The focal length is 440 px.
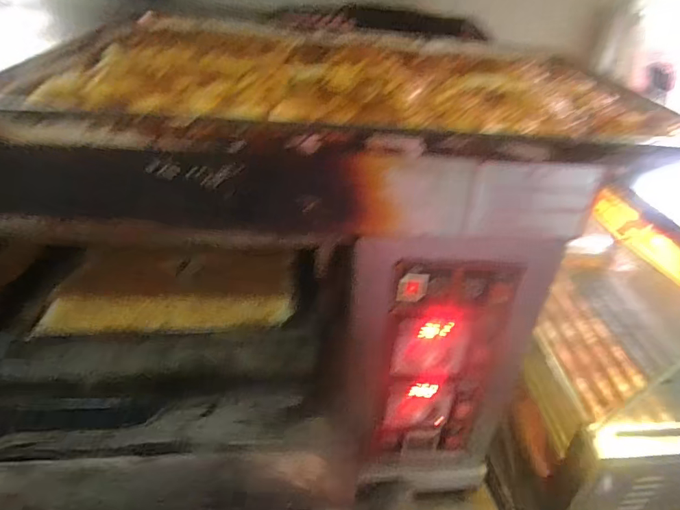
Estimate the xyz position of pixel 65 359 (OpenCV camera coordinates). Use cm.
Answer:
(-38.6, 14.9, 67.3)

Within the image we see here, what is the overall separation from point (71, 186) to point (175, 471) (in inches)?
28.00

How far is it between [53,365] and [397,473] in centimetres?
52.2

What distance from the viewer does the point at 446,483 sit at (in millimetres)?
701

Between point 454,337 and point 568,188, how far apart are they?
225 mm

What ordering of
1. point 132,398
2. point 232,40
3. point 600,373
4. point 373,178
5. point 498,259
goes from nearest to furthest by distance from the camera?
point 373,178
point 498,259
point 232,40
point 132,398
point 600,373

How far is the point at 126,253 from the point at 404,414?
547 millimetres

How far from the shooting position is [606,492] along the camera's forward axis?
0.70 metres

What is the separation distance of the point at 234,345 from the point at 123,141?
1.446 ft

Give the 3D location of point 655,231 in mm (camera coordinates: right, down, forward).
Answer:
(467, -34, 611)

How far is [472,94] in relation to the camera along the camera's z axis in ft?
1.46

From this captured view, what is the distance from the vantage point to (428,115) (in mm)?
370

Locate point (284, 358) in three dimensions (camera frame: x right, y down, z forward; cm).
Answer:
(-8.2, 15.8, 68.5)

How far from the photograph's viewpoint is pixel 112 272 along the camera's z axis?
2.603ft

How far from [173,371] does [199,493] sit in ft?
1.03

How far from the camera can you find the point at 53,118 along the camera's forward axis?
0.31m

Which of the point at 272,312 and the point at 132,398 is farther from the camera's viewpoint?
the point at 272,312

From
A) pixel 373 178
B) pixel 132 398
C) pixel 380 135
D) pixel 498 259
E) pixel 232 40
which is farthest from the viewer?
pixel 132 398

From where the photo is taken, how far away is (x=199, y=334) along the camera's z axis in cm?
71.2

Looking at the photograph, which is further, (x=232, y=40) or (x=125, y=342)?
(x=125, y=342)

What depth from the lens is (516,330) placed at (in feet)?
1.77

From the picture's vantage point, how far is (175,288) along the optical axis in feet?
2.69
